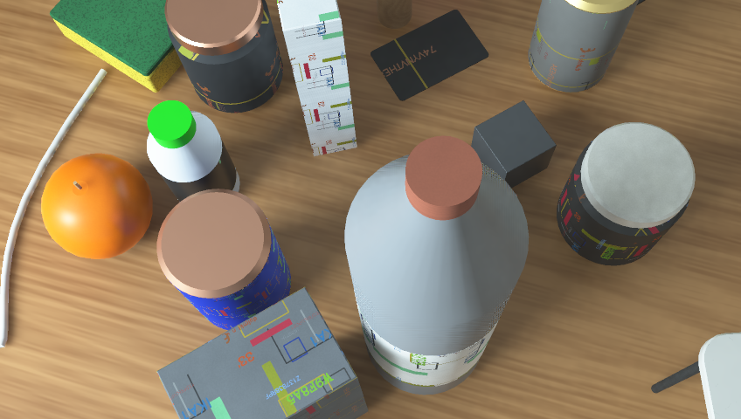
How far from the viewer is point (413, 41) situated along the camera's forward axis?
702mm

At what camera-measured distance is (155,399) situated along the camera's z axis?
0.61 metres

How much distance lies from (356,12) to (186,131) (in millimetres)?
229

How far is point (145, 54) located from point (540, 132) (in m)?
0.32

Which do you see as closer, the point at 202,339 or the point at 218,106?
the point at 202,339

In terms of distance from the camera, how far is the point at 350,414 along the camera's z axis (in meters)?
0.56

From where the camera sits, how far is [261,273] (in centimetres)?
53.1

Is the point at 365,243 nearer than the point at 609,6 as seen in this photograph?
Yes

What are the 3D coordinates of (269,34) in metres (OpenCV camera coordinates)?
(-0.076, -0.132, 0.624)

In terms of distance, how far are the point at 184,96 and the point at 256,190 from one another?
107 mm

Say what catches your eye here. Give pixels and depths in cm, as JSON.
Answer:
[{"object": "card", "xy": [429, 54], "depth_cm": 69.7}, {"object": "box", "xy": [267, 370], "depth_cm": 45.5}]

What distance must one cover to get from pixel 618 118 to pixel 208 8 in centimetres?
33.3

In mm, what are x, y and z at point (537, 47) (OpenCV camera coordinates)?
(131, -127, 652)

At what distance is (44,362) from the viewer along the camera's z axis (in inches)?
24.36

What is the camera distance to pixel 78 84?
70.0 centimetres

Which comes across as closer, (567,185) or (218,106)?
(567,185)

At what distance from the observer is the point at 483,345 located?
49.7 cm

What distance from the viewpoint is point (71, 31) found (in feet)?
2.26
